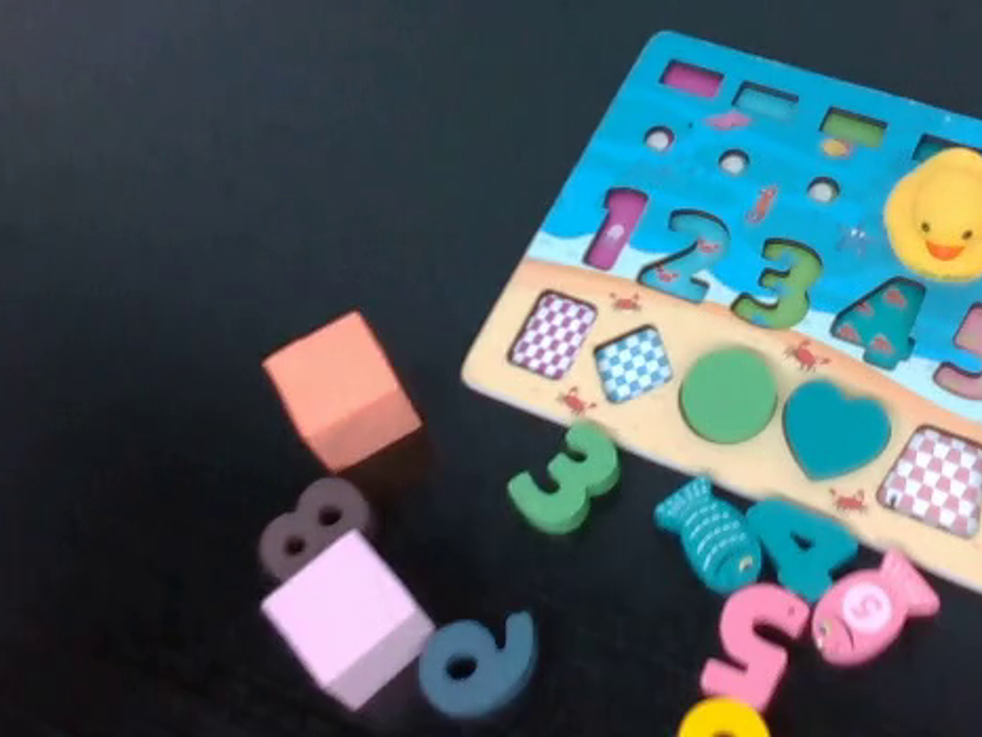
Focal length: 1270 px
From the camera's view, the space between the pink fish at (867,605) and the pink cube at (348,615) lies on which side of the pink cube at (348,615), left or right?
right
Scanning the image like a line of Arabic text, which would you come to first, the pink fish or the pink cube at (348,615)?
the pink fish
